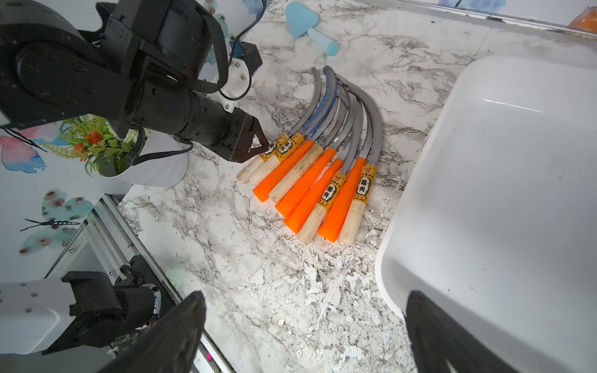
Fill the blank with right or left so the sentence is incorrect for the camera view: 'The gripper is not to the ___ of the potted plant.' right
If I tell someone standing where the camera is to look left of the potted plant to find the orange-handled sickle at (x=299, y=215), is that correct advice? no
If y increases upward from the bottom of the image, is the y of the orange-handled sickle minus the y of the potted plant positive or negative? negative
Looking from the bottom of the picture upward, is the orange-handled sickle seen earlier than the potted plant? yes
